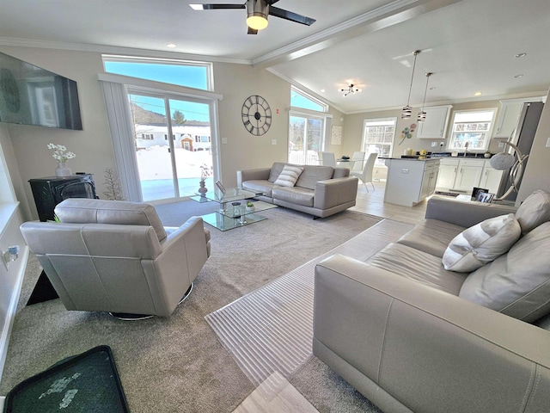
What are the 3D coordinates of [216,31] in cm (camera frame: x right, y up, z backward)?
(-86, 260, -330)

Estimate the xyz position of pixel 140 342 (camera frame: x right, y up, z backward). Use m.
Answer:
(-0.79, -0.79, -1.30)

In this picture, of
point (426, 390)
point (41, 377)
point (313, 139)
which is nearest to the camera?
point (426, 390)

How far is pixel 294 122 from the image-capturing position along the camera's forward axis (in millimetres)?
6457

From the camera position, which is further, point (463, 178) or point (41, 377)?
point (463, 178)

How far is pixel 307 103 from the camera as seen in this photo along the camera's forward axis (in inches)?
263

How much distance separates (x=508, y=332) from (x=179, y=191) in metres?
4.82

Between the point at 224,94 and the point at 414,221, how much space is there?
171 inches

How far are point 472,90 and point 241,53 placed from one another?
5.24 m

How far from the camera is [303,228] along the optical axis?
3.06 meters

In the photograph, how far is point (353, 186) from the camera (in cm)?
367

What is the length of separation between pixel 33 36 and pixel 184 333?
419 cm

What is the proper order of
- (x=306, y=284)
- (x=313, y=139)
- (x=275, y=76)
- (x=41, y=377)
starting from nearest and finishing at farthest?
(x=41, y=377), (x=306, y=284), (x=275, y=76), (x=313, y=139)

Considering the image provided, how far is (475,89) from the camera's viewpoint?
5000 millimetres

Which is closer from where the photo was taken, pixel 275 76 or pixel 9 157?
pixel 9 157

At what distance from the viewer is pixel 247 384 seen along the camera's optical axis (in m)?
1.08

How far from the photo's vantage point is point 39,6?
234 cm

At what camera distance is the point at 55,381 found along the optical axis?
109 centimetres

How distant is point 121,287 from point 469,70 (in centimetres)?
627

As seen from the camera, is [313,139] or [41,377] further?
[313,139]

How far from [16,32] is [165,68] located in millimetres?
1819

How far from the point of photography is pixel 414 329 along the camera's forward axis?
0.70 metres

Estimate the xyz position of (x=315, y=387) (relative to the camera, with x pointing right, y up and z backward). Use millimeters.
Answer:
(194, -859, -1055)
